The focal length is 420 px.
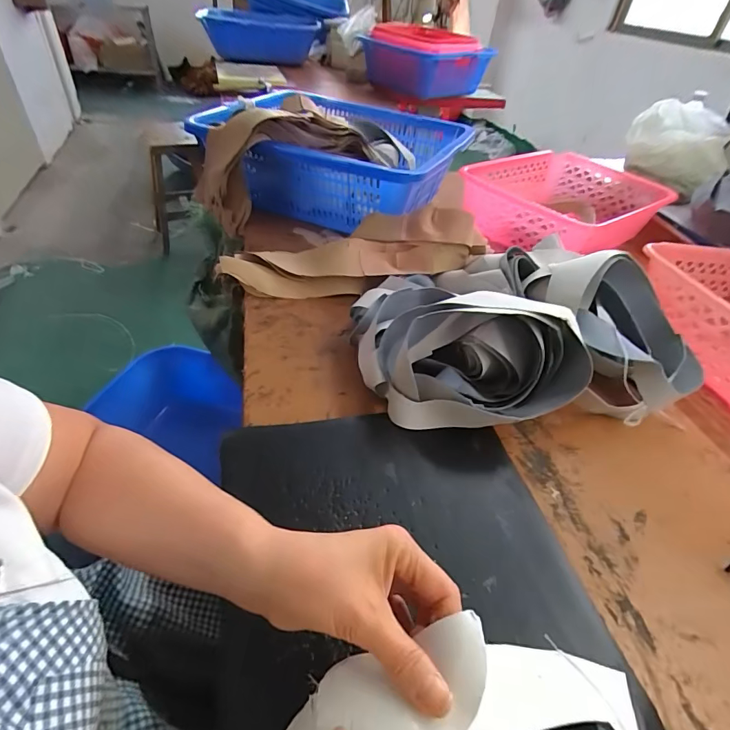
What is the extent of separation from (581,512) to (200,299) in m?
0.860

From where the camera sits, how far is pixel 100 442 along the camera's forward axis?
13.29 inches

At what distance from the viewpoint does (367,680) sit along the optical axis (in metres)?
0.235

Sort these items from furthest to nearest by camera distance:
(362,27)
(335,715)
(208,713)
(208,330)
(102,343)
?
(362,27) > (102,343) > (208,330) > (208,713) > (335,715)

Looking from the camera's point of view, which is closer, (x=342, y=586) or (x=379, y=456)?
(x=342, y=586)

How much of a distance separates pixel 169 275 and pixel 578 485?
6.349 feet

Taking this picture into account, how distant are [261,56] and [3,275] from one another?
1.432 meters

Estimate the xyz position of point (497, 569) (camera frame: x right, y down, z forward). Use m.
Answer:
(0.122, 0.188, 0.390)

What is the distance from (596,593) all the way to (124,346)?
145.7cm

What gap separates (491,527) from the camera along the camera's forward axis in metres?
0.420

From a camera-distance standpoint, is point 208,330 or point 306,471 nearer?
point 306,471

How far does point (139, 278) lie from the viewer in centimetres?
186.7

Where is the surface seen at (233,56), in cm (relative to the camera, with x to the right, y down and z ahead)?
(-59.1, -138.8, 190.3)

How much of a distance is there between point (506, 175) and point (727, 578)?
2.834 feet

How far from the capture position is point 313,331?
0.636 meters

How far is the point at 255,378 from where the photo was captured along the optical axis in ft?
1.832

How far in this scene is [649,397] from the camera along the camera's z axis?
0.550 meters

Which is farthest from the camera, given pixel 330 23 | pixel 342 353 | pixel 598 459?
pixel 330 23

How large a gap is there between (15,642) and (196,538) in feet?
0.323

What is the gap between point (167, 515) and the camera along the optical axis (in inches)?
11.45

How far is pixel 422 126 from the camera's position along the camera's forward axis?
97.7 cm

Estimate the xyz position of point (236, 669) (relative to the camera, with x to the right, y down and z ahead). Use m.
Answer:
(-0.127, 0.301, 0.419)

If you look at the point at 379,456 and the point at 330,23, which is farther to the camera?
the point at 330,23
